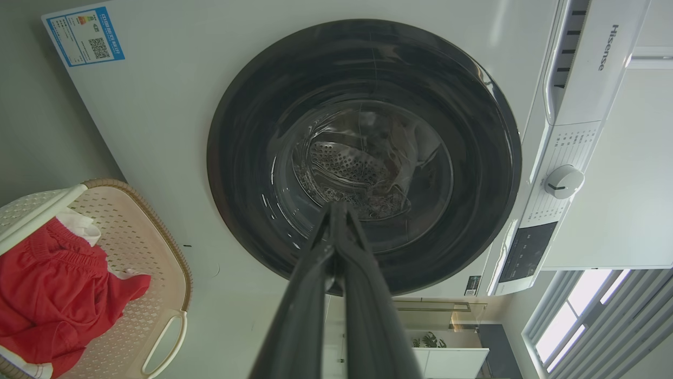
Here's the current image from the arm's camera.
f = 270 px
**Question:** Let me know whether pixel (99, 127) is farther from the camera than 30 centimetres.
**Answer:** Yes

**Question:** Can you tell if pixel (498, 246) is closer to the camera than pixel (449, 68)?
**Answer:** No

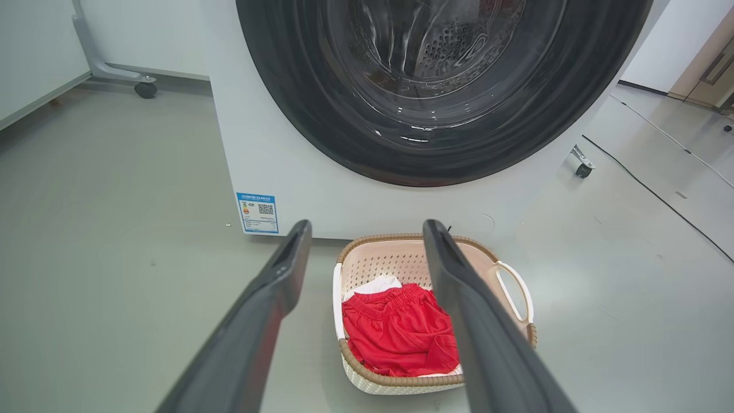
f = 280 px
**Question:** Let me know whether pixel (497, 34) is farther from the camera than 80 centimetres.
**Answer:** No

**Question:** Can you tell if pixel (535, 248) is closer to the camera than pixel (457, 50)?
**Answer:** No

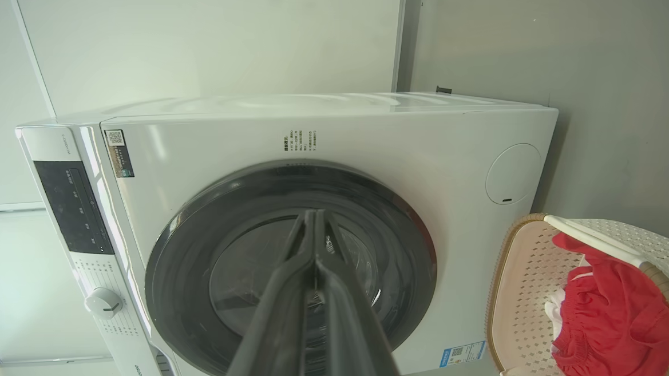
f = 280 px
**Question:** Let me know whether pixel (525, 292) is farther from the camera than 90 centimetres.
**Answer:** No

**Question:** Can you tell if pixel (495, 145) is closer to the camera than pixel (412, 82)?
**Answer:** Yes

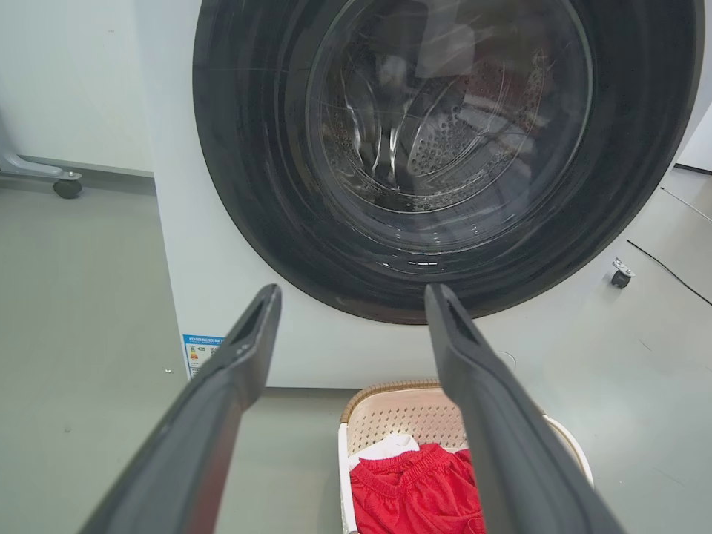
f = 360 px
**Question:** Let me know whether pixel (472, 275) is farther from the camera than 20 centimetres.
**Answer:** Yes

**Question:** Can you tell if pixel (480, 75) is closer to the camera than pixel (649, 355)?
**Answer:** Yes

